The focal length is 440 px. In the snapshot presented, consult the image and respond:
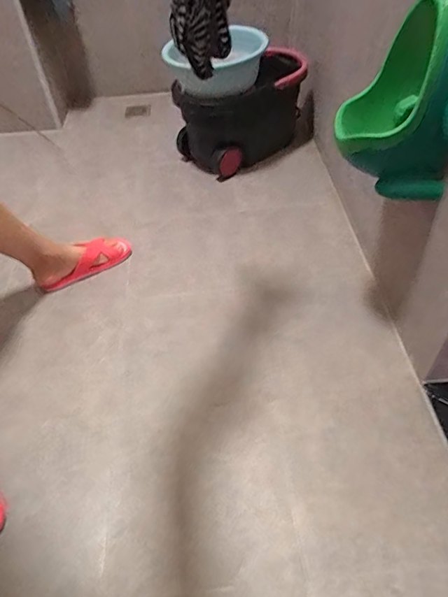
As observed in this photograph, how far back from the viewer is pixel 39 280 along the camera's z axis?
3.458 ft

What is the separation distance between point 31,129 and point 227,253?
88.2 cm

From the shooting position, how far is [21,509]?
29.20 inches

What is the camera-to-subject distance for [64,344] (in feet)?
3.210

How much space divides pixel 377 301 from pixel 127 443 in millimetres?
604

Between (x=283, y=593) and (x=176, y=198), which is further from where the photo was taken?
(x=176, y=198)

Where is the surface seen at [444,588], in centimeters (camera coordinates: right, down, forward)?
(31.8, 41.7, 63.8)

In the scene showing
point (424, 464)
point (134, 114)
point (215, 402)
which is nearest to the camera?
point (424, 464)

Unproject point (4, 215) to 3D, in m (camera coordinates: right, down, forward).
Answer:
(-0.435, -0.164, 0.879)

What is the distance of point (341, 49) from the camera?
1.209 metres

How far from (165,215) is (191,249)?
17.7 cm

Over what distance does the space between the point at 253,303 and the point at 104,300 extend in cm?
34.9

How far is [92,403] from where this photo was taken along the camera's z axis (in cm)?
87.9

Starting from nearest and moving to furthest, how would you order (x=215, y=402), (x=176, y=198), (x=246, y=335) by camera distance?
(x=215, y=402)
(x=246, y=335)
(x=176, y=198)

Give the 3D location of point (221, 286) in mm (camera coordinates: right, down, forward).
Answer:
(-6, -28, 1061)

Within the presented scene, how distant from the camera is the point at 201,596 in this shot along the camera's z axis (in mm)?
651

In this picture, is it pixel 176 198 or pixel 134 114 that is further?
pixel 134 114

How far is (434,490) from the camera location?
0.728 meters

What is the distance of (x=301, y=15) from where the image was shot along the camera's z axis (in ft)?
4.287

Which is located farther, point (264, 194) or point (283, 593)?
point (264, 194)

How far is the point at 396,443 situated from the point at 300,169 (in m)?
0.904

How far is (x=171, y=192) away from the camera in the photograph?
1329 millimetres

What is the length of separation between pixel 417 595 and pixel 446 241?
21.30 inches
